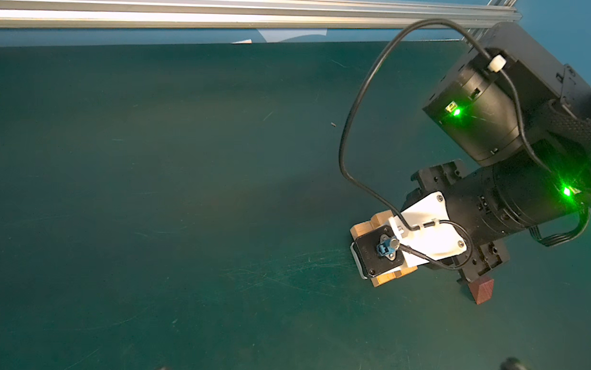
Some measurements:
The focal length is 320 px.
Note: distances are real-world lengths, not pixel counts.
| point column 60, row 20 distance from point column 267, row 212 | 278 millimeters |
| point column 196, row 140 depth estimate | 415 millimeters |
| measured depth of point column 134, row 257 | 336 millimeters |
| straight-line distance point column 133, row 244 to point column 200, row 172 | 100 millimeters |
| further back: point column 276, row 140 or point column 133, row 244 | Point column 276, row 140 |
